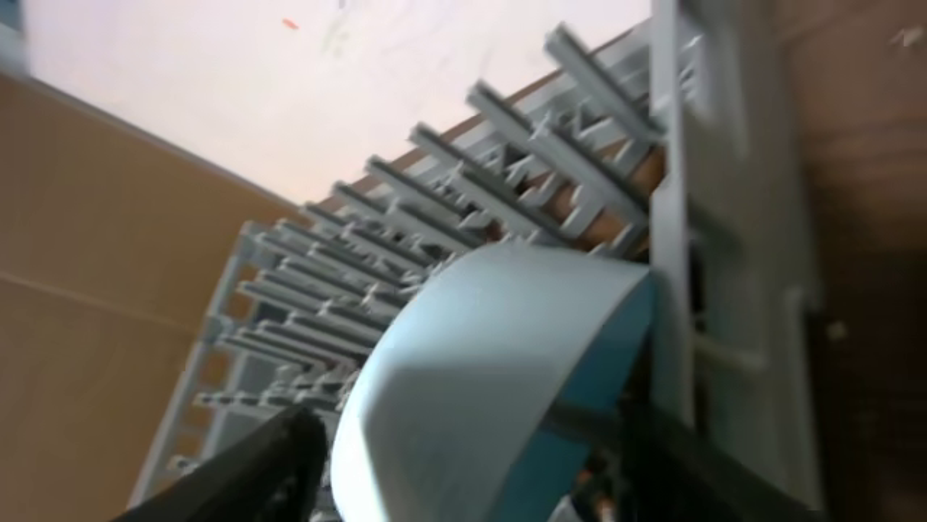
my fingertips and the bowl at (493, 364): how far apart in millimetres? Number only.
15
